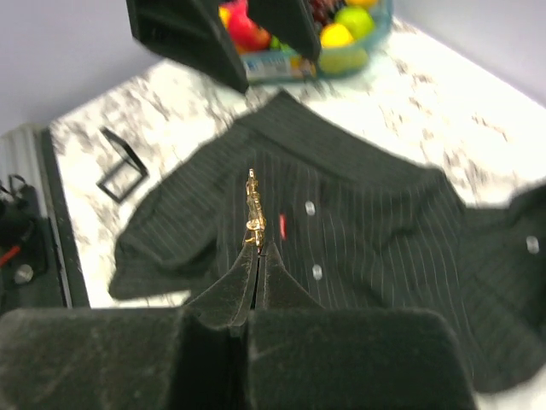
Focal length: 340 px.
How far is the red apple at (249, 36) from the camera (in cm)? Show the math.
True size ≈ 7.2 cm
Endpoints: (231, 16), (261, 48)
Size in the image = √((261 − 231)² + (48 − 16)²) = 44 px
Depth = focal length × true size ÷ size in the image = 340 × 7.2 ÷ 44 = 55.6 cm
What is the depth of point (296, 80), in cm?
60.6
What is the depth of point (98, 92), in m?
0.741
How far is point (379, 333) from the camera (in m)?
0.032
